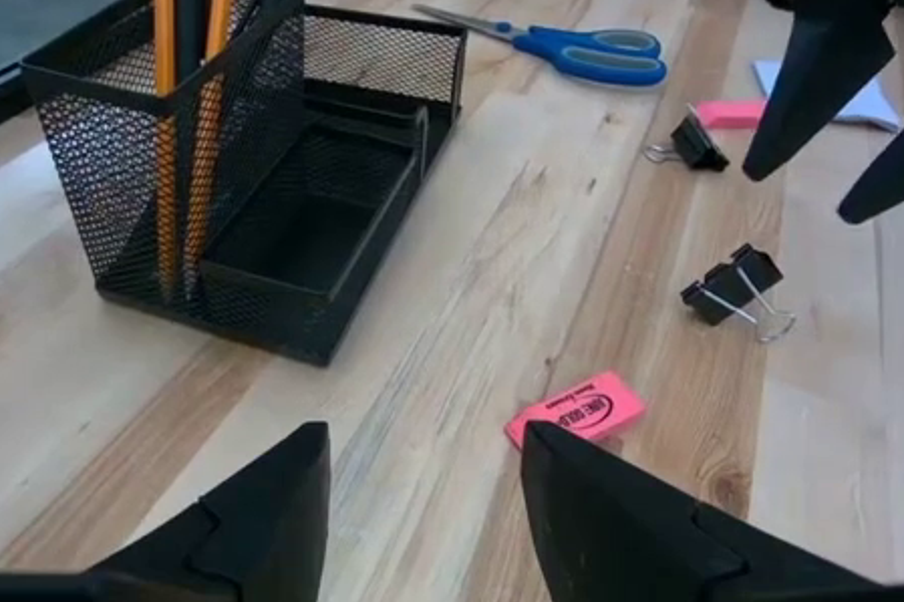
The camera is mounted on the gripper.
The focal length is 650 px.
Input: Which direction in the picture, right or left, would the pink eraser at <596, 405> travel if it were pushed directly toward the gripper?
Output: left
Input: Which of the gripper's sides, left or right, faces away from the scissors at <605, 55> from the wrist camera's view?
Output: left
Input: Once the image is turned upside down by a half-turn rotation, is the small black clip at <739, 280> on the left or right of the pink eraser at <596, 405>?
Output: left
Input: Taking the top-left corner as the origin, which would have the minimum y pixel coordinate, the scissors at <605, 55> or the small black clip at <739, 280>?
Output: the scissors
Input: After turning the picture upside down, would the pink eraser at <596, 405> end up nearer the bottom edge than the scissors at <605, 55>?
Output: no
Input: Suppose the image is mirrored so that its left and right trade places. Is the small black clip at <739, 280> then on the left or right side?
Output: left
